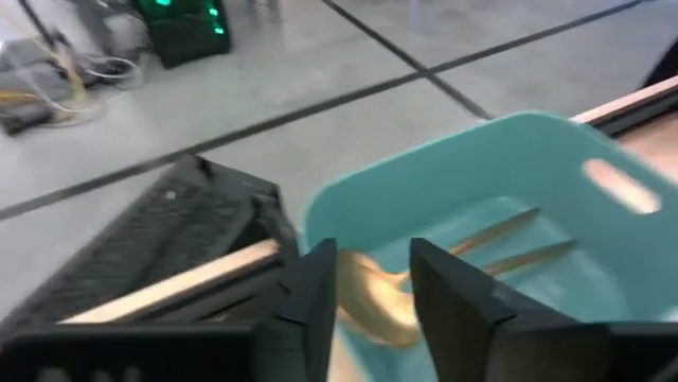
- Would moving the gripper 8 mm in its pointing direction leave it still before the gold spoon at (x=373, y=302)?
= Yep.
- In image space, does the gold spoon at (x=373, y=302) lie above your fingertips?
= Nope.
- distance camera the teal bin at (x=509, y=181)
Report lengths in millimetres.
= 277
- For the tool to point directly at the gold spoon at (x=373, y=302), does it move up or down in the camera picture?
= down
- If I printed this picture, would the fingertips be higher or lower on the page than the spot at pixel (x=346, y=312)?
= Higher.
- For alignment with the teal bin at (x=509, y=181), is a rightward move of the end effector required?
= Yep.
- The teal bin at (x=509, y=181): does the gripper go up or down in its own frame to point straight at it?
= down
